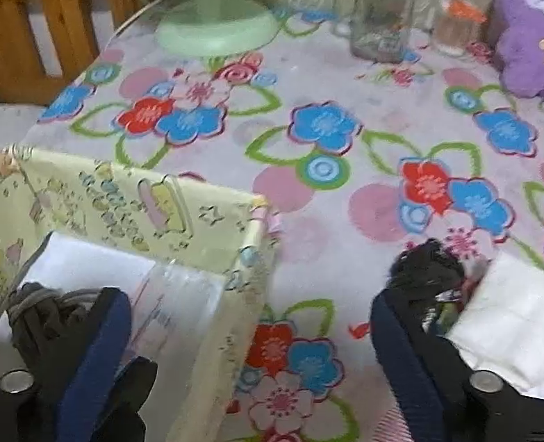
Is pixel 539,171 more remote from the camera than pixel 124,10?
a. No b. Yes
a
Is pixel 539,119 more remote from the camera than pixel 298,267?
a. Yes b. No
a
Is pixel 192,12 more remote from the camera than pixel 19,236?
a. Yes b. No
a
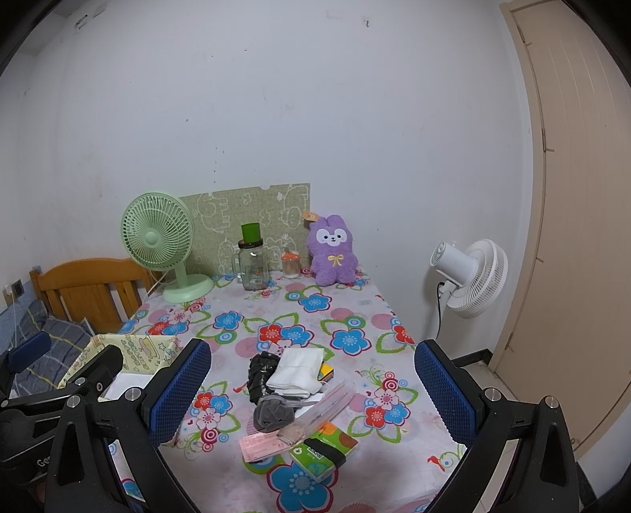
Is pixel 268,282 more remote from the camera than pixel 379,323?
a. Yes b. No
a
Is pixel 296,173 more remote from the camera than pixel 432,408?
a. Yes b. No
a
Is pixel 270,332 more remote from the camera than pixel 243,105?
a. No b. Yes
a
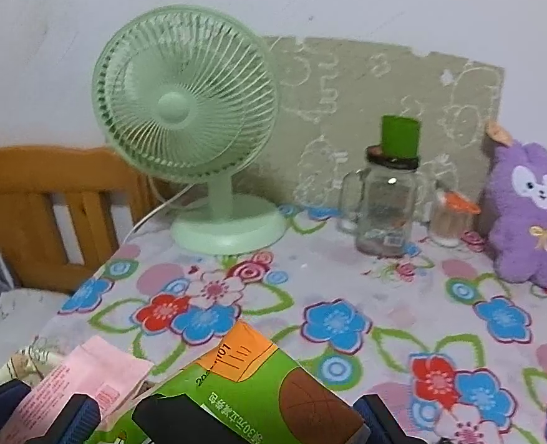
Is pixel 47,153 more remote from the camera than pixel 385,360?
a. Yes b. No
a
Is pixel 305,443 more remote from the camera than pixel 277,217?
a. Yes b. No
b
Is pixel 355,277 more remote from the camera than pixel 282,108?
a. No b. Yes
a
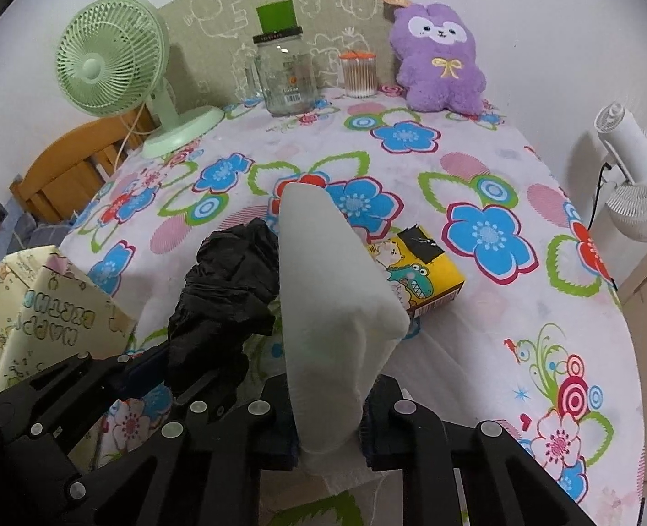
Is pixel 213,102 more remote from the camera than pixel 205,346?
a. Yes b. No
a
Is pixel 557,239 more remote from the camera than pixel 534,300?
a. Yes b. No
a
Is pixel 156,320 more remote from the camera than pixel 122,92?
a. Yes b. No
b
